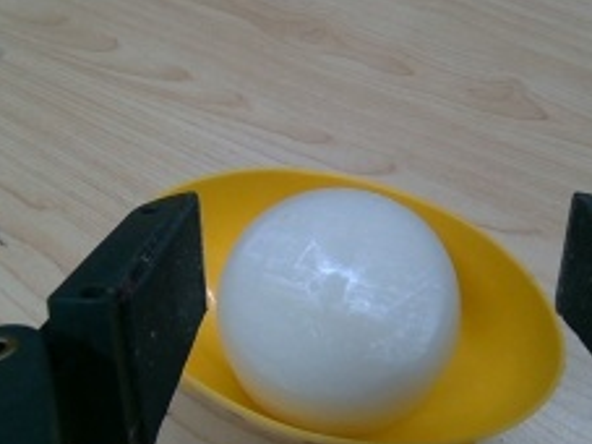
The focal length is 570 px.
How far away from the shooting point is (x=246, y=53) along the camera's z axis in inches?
11.62

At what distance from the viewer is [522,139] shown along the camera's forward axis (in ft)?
0.81

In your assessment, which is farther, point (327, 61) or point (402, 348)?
point (327, 61)

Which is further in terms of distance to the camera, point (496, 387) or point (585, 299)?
point (496, 387)

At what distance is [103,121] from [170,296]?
210 millimetres

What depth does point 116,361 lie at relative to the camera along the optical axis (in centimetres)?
7.3

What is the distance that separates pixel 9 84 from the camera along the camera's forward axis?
29.6 cm

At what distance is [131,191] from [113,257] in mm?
175

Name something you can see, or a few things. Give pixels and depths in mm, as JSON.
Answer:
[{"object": "ball", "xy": [337, 312], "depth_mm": 142}, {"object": "bowl", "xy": [507, 330], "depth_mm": 155}, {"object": "table", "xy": [45, 56], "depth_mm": 306}]

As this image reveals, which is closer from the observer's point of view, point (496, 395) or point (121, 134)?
point (496, 395)

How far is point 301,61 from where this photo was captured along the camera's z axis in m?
0.29

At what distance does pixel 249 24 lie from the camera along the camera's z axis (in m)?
0.31

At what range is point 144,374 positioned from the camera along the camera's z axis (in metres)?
0.08

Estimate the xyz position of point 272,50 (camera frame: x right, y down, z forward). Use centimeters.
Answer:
(-1.2, -8.9, 29.4)

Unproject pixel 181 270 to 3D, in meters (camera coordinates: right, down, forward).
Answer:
(-0.018, 0.008, 0.094)

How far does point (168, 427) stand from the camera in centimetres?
19.3

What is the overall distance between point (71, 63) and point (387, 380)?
24.6 cm

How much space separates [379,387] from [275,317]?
3.1 cm
